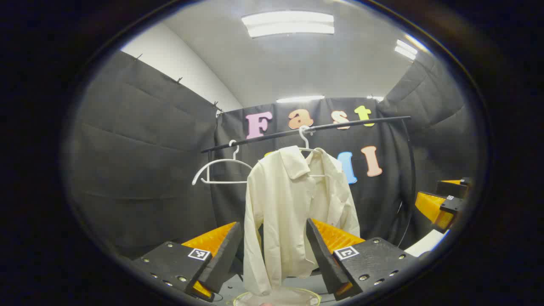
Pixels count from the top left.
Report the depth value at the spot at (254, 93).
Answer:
Depth: 110.2 inches.
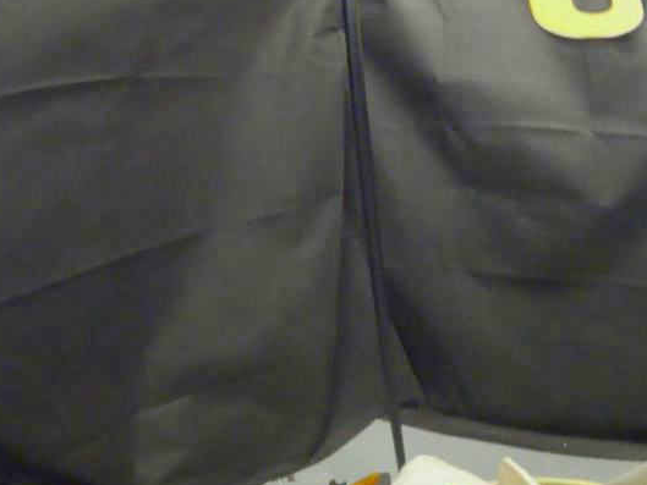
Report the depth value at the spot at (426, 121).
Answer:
Depth: 33.1 inches.
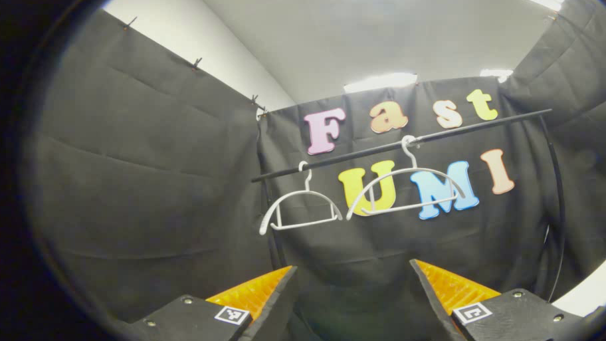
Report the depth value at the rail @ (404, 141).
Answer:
Depth: 19.5 inches.
